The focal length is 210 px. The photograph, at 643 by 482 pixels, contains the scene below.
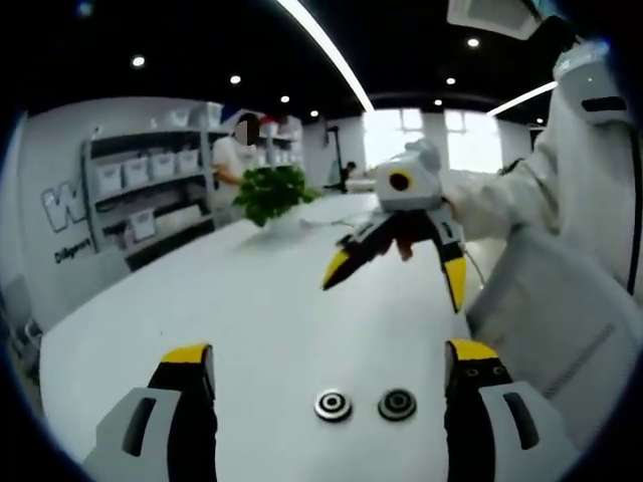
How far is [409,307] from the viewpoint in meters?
0.375

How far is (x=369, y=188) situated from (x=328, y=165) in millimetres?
1585

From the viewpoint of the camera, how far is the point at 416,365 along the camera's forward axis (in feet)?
0.818

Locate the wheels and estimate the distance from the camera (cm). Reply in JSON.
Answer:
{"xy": [334, 407], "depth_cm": 19.0}

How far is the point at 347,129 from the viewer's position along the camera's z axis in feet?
15.010

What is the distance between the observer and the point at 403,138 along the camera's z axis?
424.3cm

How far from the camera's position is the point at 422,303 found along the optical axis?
38.0cm

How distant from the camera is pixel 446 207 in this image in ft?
0.753

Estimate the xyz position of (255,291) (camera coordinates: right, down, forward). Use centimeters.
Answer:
(-17.2, 11.0, 49.2)

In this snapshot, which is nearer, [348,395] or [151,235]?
[348,395]

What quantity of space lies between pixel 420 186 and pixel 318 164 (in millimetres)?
4700

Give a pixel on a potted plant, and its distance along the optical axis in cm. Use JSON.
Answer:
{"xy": [272, 192], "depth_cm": 77.6}

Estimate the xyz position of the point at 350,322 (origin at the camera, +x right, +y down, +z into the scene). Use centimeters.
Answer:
(4.2, 13.5, 36.0)

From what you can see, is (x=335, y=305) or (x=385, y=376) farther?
(x=335, y=305)

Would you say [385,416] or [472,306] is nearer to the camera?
[385,416]

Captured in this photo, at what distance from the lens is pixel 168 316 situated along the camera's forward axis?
0.391 m

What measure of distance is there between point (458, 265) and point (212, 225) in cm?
289.4

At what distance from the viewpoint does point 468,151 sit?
151.18 inches

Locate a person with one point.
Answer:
(242,151)

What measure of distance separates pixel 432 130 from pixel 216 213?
187.86 inches
